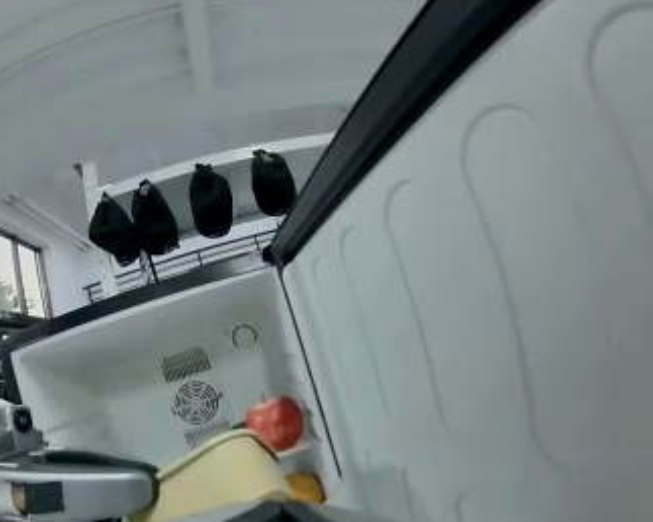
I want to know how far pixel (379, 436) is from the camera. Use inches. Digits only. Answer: 9.0
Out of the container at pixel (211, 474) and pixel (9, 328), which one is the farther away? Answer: pixel (9, 328)
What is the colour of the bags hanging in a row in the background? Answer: Black
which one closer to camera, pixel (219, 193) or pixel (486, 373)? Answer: pixel (486, 373)
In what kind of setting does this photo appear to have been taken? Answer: An indoor room with a white ceiling
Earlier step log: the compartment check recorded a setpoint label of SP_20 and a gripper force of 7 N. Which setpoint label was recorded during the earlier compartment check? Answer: The recorded setpoint label was SP_20.
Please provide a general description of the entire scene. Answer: The tilted view shows the interior of a white, open appliance-like compartment with dark edges and round and slotted vents. A round red item and a pale yellow object are visible near the bottom, along with part of a grey mechanical device. Several dark bags hang from a white rack in the background, and a window is visible at the left.
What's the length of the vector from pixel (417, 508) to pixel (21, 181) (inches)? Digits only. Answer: 105.3
